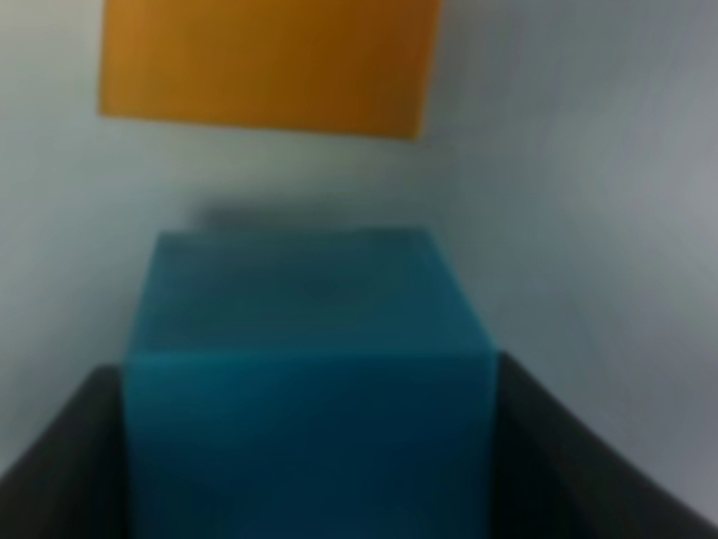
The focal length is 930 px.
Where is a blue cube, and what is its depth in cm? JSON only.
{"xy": [309, 373], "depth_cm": 9.6}
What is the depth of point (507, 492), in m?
0.10
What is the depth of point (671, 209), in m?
0.16
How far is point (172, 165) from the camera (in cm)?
15.3
